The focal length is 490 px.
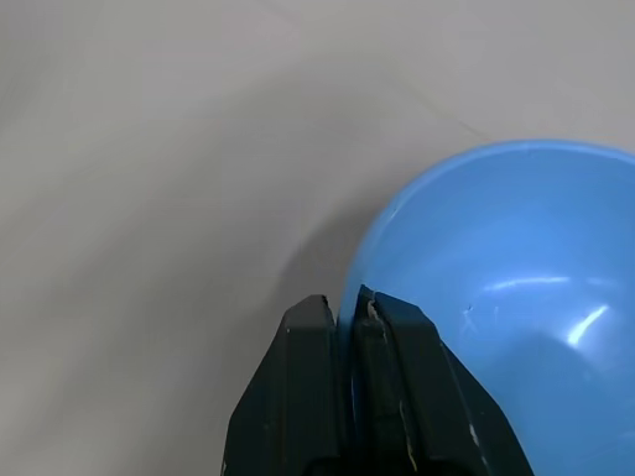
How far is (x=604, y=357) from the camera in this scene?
0.463 feet

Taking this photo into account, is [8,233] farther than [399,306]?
Yes

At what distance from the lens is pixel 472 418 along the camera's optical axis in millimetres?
63

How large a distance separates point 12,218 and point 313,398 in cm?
12.9

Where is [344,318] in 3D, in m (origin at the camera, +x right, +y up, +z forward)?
(0.005, -0.015, 0.089)

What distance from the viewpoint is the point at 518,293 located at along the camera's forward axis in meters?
0.141

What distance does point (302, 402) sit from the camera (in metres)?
0.063

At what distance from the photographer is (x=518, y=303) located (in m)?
0.140

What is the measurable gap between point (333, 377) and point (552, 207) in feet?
0.301

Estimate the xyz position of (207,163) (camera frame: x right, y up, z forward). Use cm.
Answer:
(-3.9, 2.6, 17.4)

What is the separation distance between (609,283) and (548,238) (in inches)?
0.95

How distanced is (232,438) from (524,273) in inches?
4.19

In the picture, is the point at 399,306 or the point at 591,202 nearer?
the point at 399,306

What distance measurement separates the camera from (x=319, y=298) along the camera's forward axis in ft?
0.291

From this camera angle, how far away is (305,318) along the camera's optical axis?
79mm

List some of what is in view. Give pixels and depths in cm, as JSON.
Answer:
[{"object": "blue bowl", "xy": [535, 330], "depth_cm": 14.0}]

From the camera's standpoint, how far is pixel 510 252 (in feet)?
0.452
